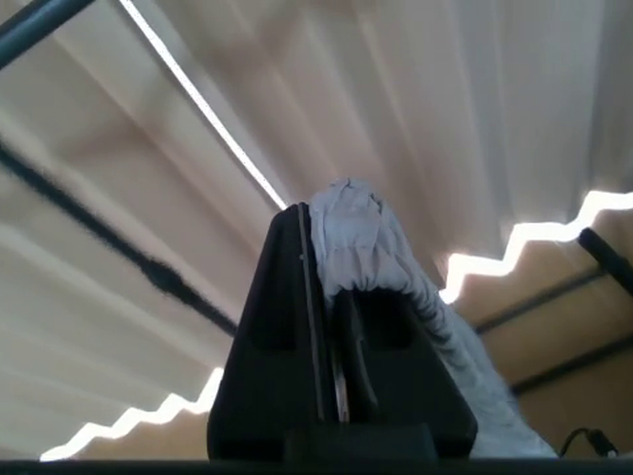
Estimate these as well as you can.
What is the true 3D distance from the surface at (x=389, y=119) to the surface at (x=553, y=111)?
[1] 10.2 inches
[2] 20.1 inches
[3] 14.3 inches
3
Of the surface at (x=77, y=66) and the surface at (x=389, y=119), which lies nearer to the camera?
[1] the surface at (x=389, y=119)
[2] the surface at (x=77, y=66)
2
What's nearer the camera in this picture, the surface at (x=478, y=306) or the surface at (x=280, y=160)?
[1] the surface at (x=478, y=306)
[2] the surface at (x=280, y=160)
2
